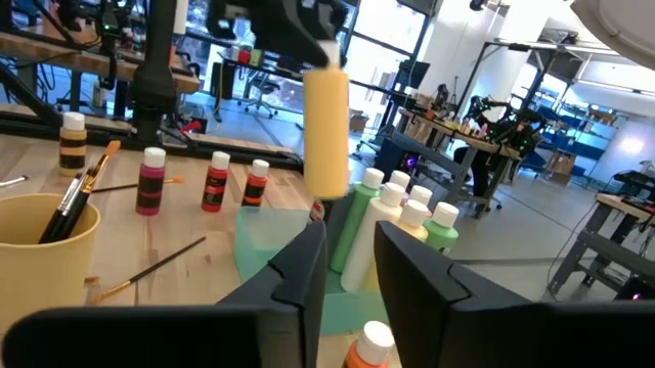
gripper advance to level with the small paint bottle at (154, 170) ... 349 millimetres
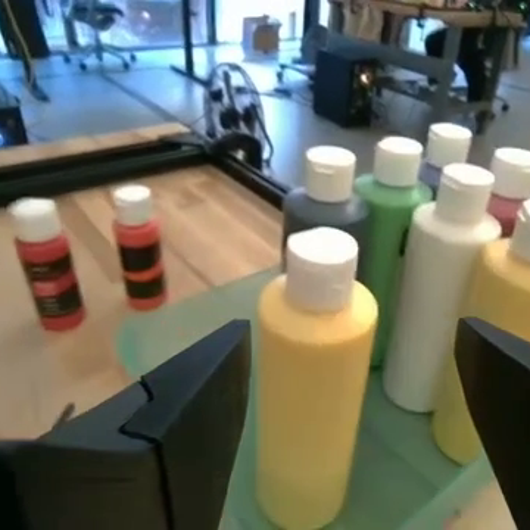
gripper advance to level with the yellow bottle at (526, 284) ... 107 millimetres
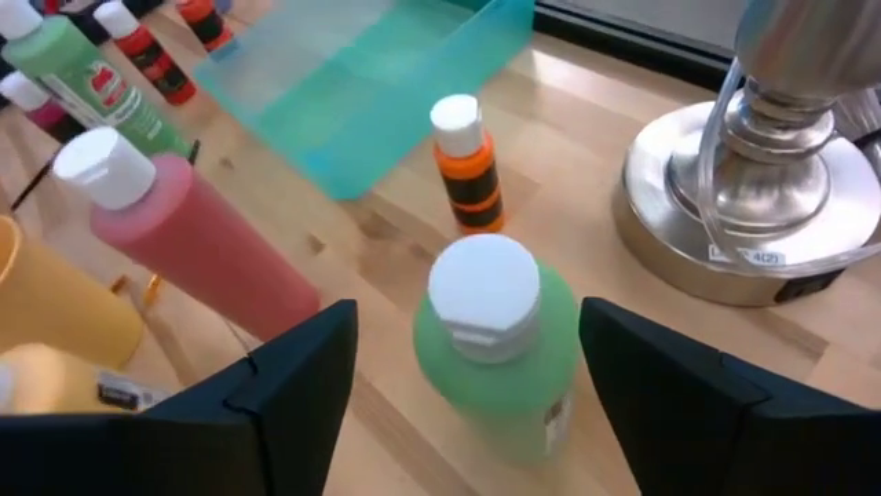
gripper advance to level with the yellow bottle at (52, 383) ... 32 millimetres
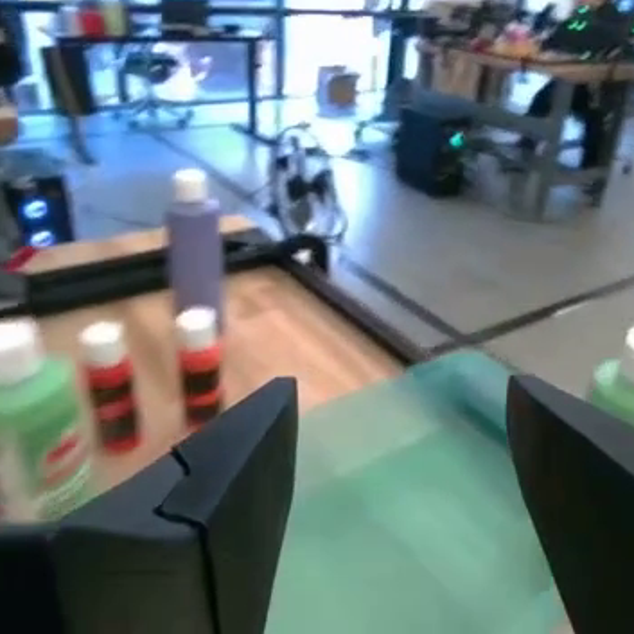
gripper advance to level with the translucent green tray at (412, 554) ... 200 millimetres
